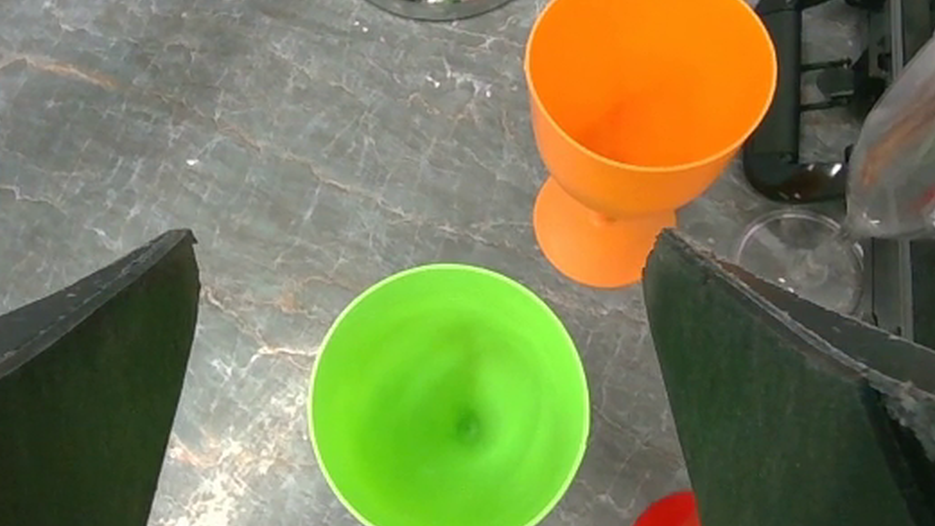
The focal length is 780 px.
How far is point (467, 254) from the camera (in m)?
0.417
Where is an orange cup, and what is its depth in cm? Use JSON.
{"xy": [652, 56], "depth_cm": 32.1}
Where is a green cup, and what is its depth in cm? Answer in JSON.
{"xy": [451, 401], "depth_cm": 32.0}
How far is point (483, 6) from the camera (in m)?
0.471
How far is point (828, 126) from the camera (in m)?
0.412
